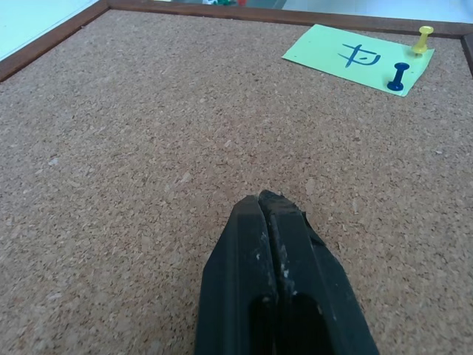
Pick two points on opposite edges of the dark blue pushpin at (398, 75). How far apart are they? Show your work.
Physical size: about 1.4 cm
Edge pixels: (394, 90), (402, 62)
Size in pixels = sqrt((402 - 394)^2 + (90 - 62)^2) = 29 px
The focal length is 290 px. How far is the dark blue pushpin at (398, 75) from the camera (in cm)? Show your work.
Distance from the camera = focal length * physical size / size in pixels = 290 * 1.4 / 29 = 14.0 cm
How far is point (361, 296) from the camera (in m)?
0.085
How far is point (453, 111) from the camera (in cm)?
13.7
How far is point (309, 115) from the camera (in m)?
0.139
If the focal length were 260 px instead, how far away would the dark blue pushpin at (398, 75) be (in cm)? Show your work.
Distance from the camera = focal length * physical size / size in pixels = 260 * 1.4 / 29 = 12.6 cm
